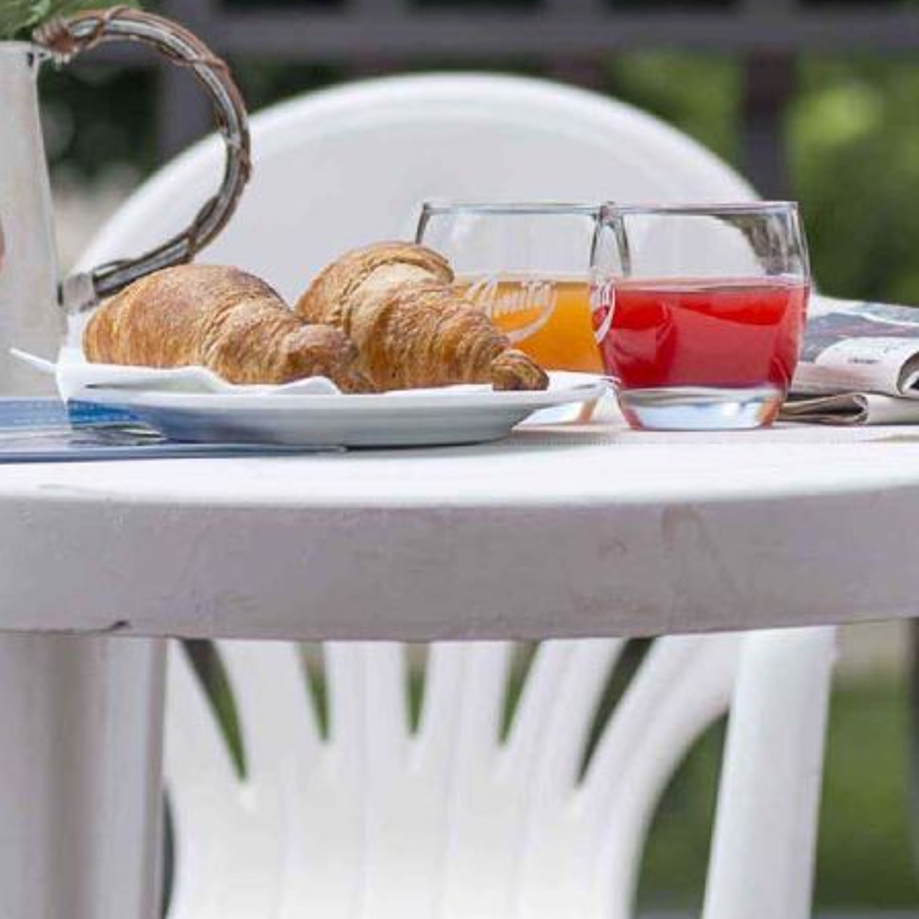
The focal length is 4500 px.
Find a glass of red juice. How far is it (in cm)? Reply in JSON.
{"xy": [700, 309], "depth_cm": 178.4}
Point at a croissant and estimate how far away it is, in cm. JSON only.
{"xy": [218, 329], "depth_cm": 180.5}
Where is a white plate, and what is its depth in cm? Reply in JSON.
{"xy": [344, 412], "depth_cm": 173.0}
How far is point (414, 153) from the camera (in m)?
2.43
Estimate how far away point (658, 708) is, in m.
2.28
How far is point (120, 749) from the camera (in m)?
1.97
